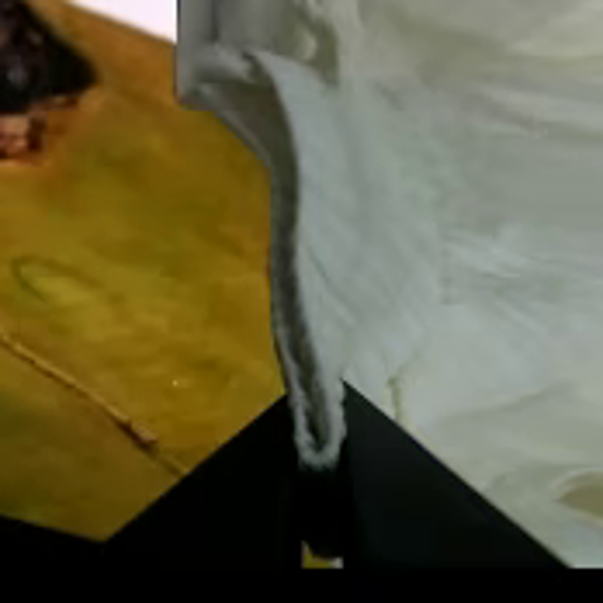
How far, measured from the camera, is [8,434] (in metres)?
0.31

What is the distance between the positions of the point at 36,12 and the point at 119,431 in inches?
6.16

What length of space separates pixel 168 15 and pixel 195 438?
0.520 ft

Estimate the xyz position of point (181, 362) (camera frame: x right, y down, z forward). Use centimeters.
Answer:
(-4.5, 2.3, 31.4)

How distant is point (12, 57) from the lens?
297mm

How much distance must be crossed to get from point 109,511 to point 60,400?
0.151 ft

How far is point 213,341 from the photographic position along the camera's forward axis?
1.031 feet

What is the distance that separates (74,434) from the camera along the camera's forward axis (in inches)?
12.29

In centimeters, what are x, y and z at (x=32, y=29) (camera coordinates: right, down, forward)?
(-9.7, -9.8, 29.8)

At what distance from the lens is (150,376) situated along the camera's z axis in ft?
1.03

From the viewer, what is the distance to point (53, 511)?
31.4cm

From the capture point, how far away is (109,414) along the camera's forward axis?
1.027 ft

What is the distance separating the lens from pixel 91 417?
1.025 feet

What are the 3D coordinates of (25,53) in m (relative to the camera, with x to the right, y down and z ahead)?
(-0.099, -0.089, 0.298)

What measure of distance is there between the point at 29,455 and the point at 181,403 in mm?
60

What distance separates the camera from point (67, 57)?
300 millimetres

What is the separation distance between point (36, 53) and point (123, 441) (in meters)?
0.15

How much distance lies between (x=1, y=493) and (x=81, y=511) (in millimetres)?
30
